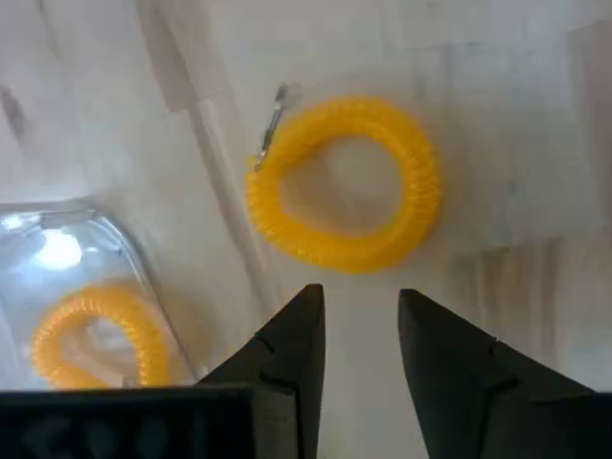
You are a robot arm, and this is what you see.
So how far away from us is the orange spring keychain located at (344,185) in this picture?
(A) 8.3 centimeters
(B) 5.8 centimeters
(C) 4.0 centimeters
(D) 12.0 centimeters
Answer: (D)
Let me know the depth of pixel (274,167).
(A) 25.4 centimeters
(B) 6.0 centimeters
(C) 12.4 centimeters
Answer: (C)
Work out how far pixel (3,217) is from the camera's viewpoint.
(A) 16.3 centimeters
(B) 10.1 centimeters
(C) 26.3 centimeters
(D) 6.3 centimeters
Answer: (A)
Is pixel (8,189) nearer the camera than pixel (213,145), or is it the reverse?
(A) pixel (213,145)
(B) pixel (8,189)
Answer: (A)
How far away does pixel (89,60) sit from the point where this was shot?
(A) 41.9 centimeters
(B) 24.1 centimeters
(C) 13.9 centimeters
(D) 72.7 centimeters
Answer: (C)
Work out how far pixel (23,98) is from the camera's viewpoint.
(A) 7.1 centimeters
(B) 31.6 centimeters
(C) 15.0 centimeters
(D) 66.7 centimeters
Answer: (C)
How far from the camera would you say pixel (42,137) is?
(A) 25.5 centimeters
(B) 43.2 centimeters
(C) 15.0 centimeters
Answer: (C)
